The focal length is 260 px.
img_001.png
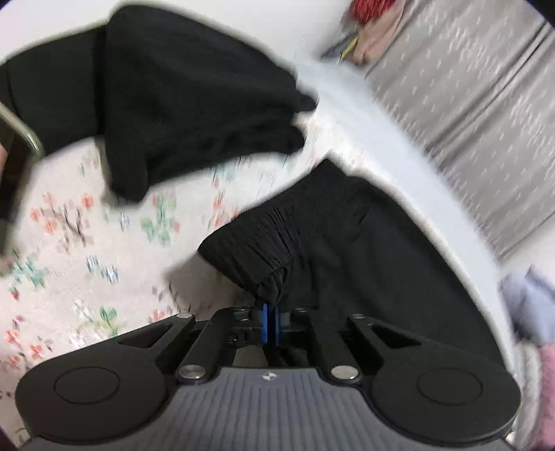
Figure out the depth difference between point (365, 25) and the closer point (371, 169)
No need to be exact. 98 cm
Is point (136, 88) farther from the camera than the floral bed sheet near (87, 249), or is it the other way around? point (136, 88)
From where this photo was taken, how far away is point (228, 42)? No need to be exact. 28 cm
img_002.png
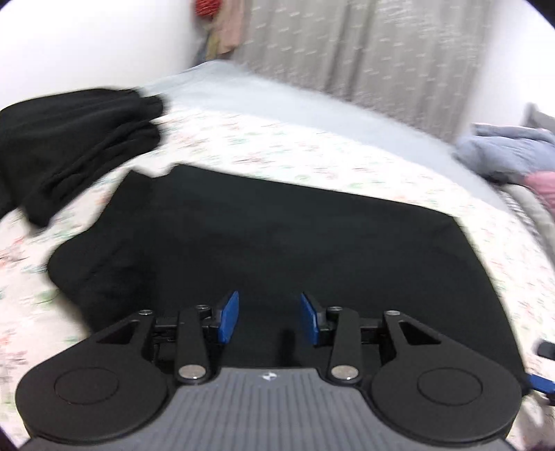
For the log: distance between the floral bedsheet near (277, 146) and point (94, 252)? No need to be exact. 34 cm
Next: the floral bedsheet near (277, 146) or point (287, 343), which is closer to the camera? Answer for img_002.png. point (287, 343)
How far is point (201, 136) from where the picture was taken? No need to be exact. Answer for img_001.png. 22 cm
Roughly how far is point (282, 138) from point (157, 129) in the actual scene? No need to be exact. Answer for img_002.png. 22 cm
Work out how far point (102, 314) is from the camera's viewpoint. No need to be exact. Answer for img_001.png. 14 cm
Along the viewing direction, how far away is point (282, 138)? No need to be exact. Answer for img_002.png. 46 cm
